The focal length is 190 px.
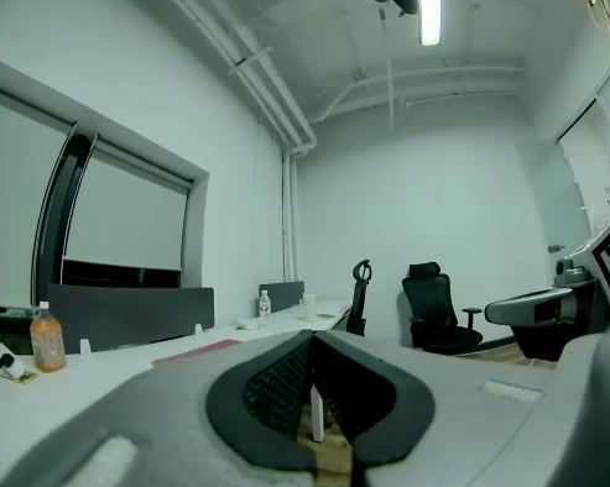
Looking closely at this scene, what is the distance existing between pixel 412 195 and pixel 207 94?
2.287 metres

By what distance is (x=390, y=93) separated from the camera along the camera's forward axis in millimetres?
1610

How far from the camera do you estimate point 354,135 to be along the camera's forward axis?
2354 millimetres

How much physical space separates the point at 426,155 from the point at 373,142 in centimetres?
71.5

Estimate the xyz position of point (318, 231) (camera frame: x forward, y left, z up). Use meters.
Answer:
(2.313, -0.170, 0.148)

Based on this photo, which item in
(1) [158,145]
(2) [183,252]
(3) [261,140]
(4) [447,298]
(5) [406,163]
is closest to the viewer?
(1) [158,145]

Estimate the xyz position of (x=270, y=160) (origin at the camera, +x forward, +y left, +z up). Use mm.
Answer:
(1997, 397, 953)

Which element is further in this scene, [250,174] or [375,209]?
[375,209]

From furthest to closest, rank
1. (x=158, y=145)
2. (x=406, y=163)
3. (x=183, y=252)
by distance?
(x=406, y=163) → (x=183, y=252) → (x=158, y=145)

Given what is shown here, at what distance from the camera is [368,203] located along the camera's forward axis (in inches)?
84.69

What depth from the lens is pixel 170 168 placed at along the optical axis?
1.016 metres

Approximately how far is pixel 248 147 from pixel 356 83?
1663mm

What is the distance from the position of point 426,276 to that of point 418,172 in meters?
1.247

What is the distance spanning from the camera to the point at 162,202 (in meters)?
1.011

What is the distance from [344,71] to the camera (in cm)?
186.0

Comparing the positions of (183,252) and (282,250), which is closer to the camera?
(183,252)

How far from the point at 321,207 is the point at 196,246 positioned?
5.342ft

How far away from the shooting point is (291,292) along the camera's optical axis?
1.811m

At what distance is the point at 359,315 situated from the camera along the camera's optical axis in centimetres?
118.5

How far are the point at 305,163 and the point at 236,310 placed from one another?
2.137 meters

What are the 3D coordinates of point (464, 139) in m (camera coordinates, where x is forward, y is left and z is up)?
(1.782, -2.085, 1.366)

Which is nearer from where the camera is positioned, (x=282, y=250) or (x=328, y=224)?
(x=282, y=250)

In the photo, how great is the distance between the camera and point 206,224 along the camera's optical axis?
1.102 metres
